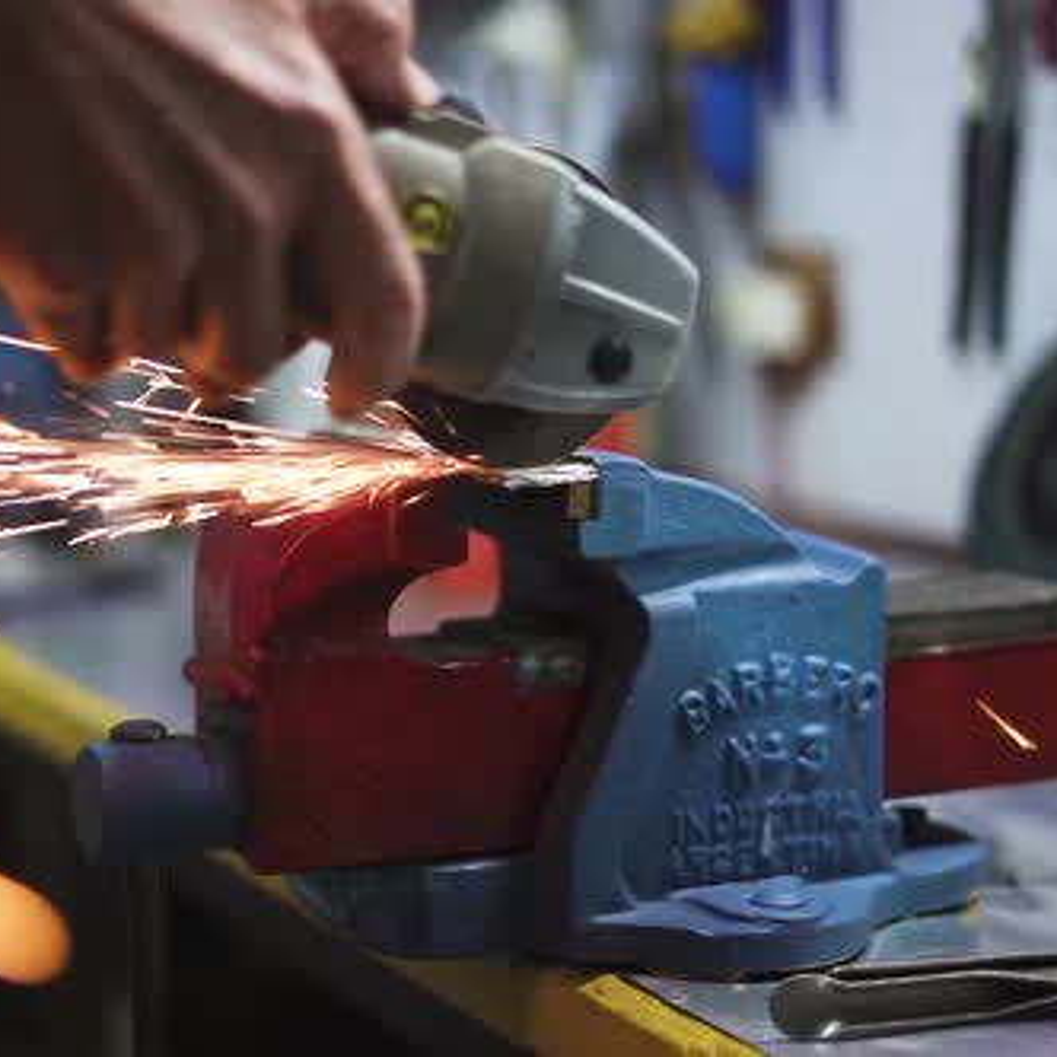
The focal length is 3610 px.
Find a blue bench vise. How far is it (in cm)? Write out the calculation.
Location: (546, 730)
Opposite edges: (87, 749), (985, 851)
Size in pixels = sqrt((985 - 87)^2 + (851 - 749)^2) = 904 px
Physical size ≈ 30.0 cm
Distance from the camera = focal length * physical size / size in pixels = 3610 * 30.0 / 904 = 119.8 cm
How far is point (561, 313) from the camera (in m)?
1.106
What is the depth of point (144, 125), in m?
0.982
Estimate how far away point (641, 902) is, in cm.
119.3
